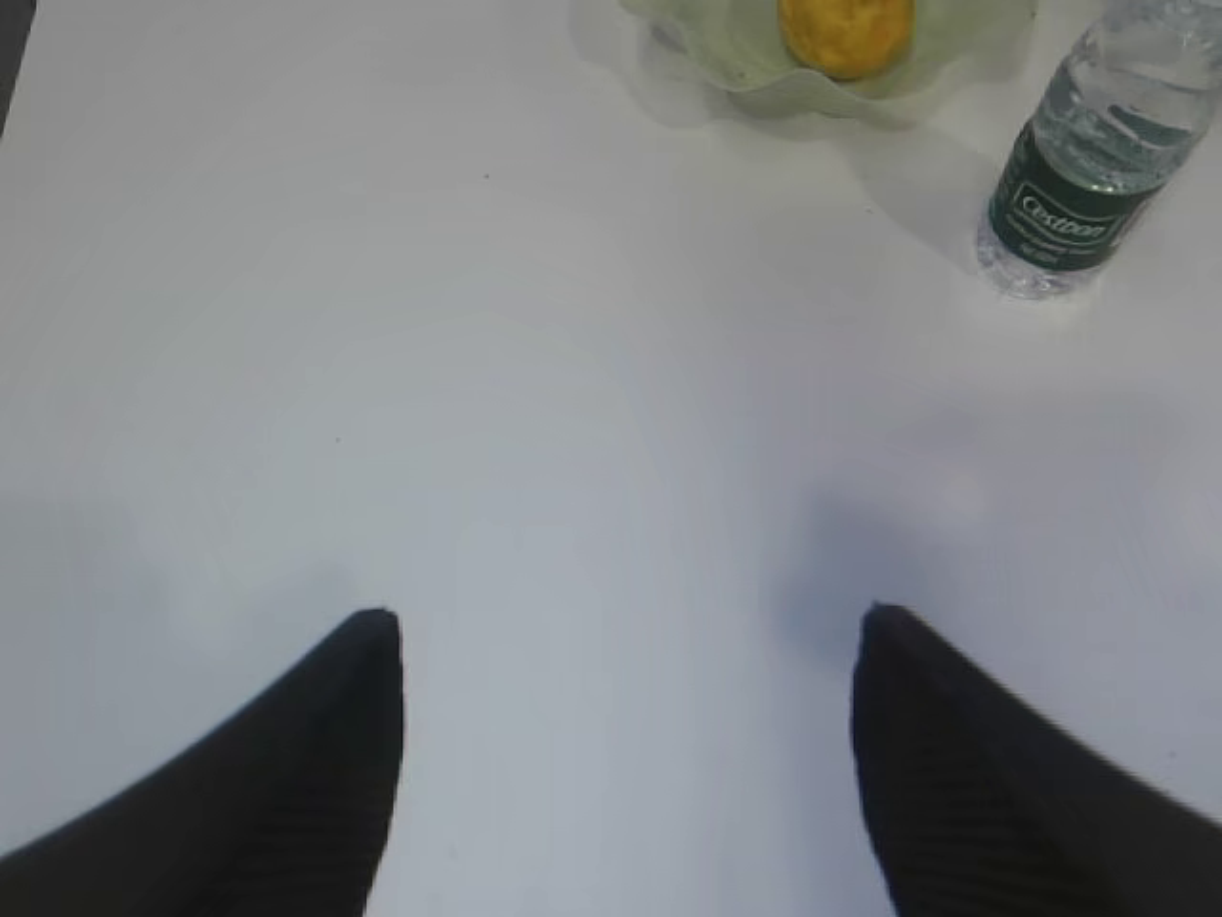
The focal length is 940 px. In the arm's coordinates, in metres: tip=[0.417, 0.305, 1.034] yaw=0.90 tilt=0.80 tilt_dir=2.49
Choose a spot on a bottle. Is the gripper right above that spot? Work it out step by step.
Bottle: pixel (1127, 109)
Going straight down, the gripper lands at: (627, 798)
Gap right in the image ≈ 0.182 m
Gap up in the image ≈ 0.230 m
Image right, in the arm's axes = (cos(yaw), sin(yaw)) = (cos(0.90), sin(0.90)) = (0.622, 0.783)
Image up, in the arm's axes = (-sin(yaw), cos(yaw)) = (-0.783, 0.622)
Move = gap right × image right + gap up × image up = 0.182 × (0.622, 0.783) + 0.230 × (-0.783, 0.622) = (-0.067, 0.286) m
Target = tip + move = (0.417, 0.305) + (-0.067, 0.286) = (0.350, 0.591) m
Distance to move = √((-0.067)² + 0.286²) = 0.294 m
Lined up (within 0.02 m)? 0.294 ≥ 0.02, so no
